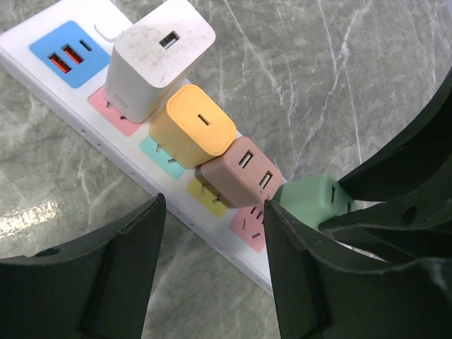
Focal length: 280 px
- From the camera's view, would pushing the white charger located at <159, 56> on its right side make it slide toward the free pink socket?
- no
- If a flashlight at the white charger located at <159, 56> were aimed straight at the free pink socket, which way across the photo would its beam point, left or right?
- right
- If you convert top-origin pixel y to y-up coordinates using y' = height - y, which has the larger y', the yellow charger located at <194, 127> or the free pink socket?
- the yellow charger
